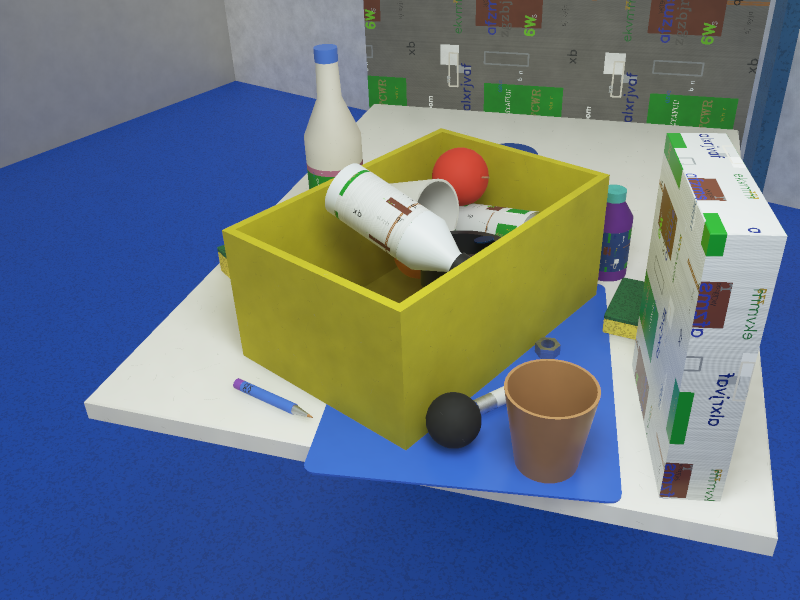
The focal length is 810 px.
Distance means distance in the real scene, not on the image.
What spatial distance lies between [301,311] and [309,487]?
1.224 meters

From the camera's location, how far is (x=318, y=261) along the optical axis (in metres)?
1.008

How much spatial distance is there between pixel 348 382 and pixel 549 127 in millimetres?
912

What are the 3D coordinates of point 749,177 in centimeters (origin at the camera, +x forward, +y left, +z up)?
(69.6, -29.9, 10.5)

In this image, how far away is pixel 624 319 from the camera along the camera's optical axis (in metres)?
0.969

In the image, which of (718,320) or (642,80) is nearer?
(718,320)

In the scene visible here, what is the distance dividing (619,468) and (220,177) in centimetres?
303.3

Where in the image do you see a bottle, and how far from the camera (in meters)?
(615, 235), 1.058 meters

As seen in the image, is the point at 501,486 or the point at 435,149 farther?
the point at 435,149

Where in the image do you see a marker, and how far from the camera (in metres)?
[269, 398], 0.896 metres

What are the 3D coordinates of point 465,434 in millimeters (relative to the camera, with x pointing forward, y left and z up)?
(800, -65, -132)

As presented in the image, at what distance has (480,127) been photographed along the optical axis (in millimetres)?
1592

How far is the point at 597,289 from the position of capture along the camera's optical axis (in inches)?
42.36

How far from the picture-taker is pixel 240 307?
93.3 cm

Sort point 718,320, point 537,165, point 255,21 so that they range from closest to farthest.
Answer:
point 718,320, point 537,165, point 255,21

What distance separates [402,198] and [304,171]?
2782 millimetres

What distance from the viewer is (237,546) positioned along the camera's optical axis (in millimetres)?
1838

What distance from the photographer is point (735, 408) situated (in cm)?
70.1

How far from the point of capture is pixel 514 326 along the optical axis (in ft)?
3.018
